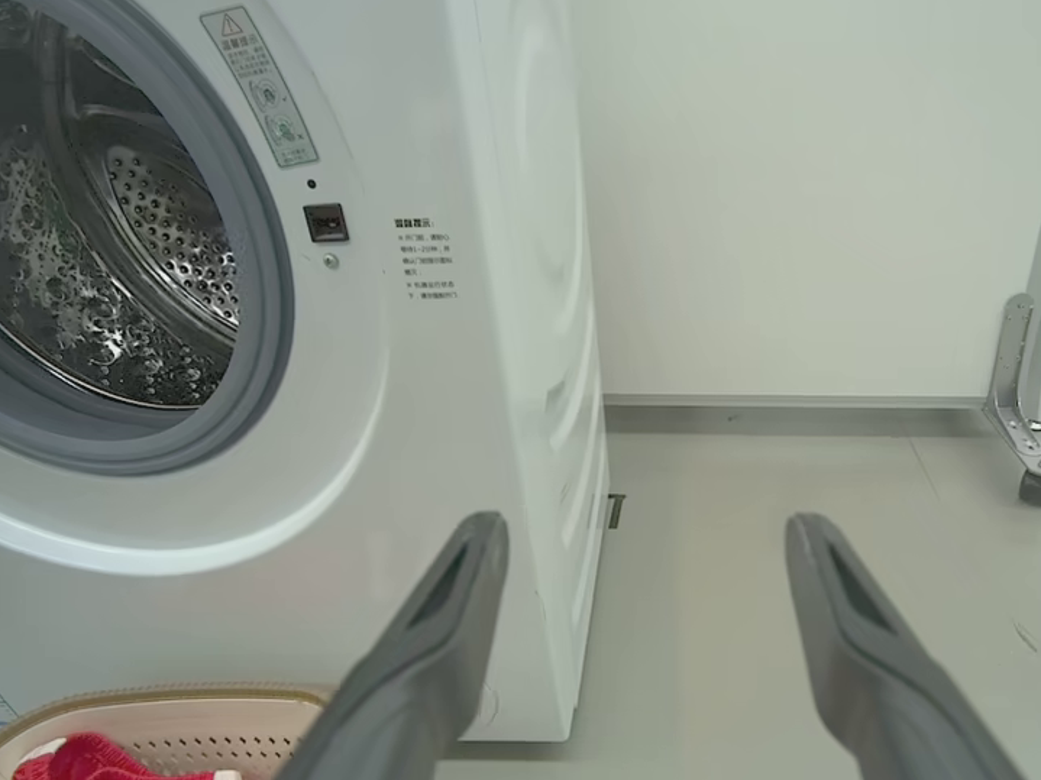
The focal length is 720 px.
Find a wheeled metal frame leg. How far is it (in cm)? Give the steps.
Location: (1020, 308)
Opposite edges: (1003, 313), (1031, 504)
Apparent span = sqrt((1031 - 1003)^2 + (504 - 313)^2) = 193 px
Actual span: about 25.8 cm
Distance = focal length * actual span / apparent span = 720 * 25.8 / 193 = 96.2 cm
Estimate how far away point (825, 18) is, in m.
0.785
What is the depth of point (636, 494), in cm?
98.1
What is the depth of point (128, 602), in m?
0.535
